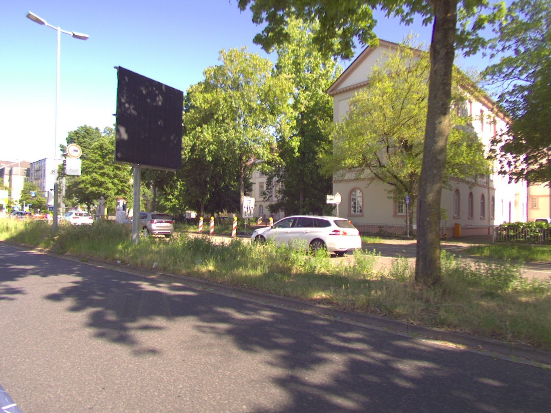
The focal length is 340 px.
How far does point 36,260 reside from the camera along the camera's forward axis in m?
9.97

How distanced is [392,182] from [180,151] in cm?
1704

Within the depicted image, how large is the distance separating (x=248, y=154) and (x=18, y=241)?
19.3 meters

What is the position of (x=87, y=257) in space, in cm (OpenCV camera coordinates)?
(-551, 146, 975)

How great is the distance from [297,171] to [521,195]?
3027 cm

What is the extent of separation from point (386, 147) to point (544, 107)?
11.3m

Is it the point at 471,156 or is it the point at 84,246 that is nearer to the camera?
the point at 84,246

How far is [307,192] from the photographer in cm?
3457

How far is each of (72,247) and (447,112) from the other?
36.4ft

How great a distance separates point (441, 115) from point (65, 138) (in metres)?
66.3

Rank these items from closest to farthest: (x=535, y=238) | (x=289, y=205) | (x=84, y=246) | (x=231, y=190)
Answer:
1. (x=84, y=246)
2. (x=535, y=238)
3. (x=289, y=205)
4. (x=231, y=190)

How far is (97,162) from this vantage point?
46.5 m

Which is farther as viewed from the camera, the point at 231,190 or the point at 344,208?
the point at 231,190

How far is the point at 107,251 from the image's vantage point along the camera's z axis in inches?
395

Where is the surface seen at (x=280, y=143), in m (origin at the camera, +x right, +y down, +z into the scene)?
(0.52, -6.80, 38.11)

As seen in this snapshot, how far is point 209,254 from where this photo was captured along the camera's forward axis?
29.2 feet

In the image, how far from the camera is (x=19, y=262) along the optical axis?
943 centimetres

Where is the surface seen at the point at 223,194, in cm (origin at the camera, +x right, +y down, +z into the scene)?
(-615, -139, 4000)

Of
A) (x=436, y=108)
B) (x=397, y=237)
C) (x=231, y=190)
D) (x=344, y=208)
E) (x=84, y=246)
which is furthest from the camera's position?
(x=231, y=190)

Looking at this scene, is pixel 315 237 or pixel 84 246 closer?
pixel 84 246

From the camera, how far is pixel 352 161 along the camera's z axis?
20.7 meters

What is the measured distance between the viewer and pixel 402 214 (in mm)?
27031

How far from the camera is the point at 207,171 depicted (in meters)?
31.3
